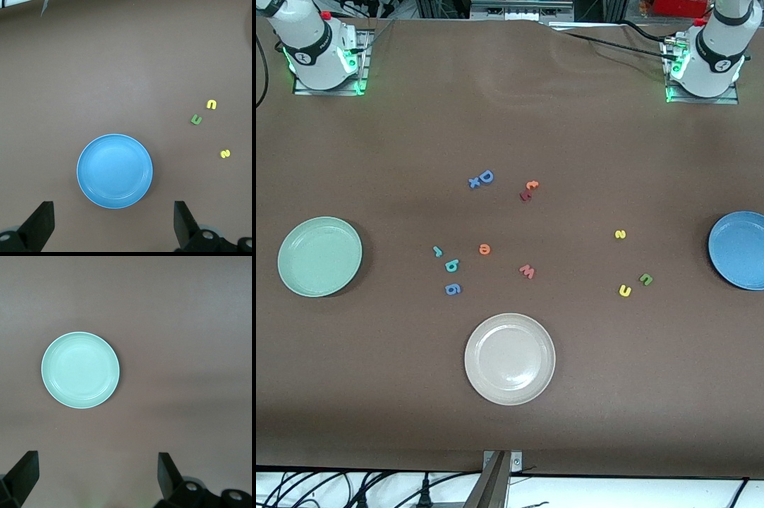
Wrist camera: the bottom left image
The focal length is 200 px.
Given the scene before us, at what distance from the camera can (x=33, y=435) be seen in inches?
22.52

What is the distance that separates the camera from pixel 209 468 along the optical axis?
24.42 inches

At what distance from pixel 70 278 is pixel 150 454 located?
0.521 meters

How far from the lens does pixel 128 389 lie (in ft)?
1.815

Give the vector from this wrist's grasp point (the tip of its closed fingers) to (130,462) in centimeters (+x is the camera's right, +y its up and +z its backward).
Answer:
(3.2, -18.1, -44.2)

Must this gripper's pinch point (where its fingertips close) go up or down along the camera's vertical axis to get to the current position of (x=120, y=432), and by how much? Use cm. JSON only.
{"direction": "down", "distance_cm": 8.3}

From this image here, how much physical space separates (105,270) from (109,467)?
0.539 meters

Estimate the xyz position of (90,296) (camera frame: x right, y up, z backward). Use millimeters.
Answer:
(-87, 211, -494)

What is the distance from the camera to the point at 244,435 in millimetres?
600

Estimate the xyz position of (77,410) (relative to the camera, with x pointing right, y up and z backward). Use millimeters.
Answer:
(-134, -80, -560)

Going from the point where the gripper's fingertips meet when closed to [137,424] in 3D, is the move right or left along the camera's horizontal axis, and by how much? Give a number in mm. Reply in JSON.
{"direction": "right", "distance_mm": 52}

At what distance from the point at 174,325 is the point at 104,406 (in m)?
0.282

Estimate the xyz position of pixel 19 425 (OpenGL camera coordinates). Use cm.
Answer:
(-30.5, -12.6, -56.3)

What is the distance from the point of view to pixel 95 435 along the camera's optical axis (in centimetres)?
58.0

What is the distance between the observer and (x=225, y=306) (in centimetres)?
51.8

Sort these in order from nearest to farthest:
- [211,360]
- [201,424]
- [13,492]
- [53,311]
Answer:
[13,492]
[53,311]
[211,360]
[201,424]

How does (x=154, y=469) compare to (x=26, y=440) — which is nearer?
(x=26, y=440)

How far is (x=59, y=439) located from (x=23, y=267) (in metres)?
0.456

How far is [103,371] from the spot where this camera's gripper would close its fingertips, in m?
0.381

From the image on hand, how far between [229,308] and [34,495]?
2.539 feet

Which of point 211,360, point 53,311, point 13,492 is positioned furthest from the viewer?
point 211,360

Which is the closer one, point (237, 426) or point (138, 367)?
point (138, 367)

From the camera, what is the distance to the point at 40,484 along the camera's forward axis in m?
0.610

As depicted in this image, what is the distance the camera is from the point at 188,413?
57.7 cm

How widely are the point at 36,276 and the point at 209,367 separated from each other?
1.622ft

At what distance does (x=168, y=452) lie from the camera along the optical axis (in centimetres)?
60.2

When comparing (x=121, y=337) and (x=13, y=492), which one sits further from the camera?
(x=121, y=337)
